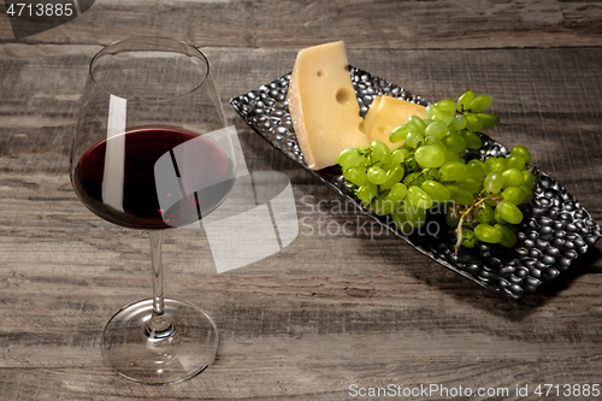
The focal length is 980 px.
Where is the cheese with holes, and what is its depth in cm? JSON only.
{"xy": [324, 105], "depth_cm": 86.4}
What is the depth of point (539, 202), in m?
0.800
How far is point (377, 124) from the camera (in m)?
0.857
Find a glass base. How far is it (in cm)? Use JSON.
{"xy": [161, 347], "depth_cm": 70.3}
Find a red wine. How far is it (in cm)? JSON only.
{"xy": [147, 178], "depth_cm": 60.0}
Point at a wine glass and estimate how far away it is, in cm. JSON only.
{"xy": [153, 187], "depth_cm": 60.1}
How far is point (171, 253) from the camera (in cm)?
77.3
